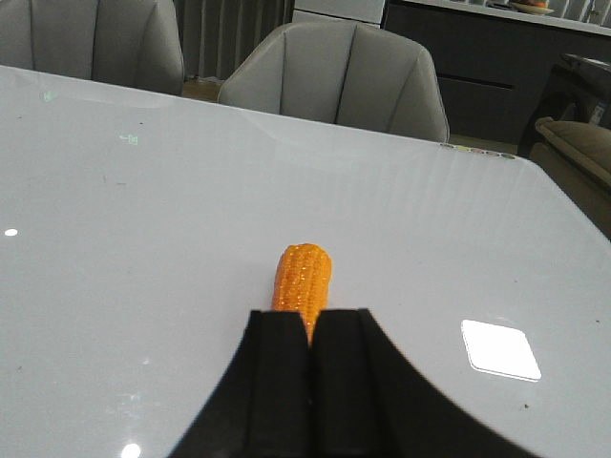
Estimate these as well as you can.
From the camera, how far is the surface at (x=188, y=257), in cm? Tell me briefly.
43.9 centimeters.
Any corn in view?
yes
